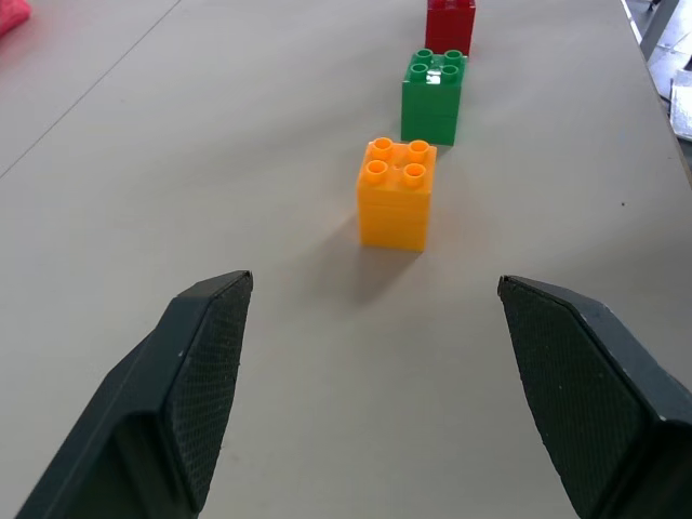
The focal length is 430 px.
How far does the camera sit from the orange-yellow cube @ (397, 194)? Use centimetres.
17.7 centimeters
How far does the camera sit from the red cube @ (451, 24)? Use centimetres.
28.7 centimeters
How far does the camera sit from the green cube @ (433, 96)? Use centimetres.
22.7 centimeters
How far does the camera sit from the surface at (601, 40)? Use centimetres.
29.2 centimeters
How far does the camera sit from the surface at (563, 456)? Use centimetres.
7.2 centimeters
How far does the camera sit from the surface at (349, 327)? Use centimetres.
17.5 centimeters
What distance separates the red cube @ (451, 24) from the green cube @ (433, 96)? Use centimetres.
9.7 centimeters
